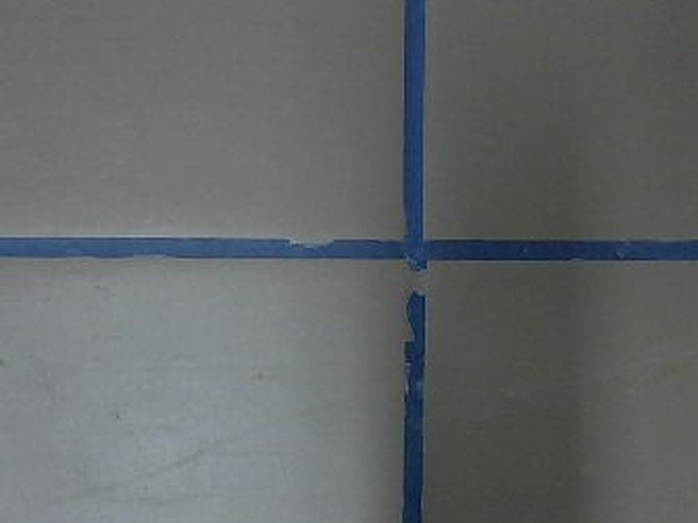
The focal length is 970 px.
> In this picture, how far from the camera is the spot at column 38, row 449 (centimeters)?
49.5 cm
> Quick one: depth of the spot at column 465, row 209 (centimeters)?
49.0 cm
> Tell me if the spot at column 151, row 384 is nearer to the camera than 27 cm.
No
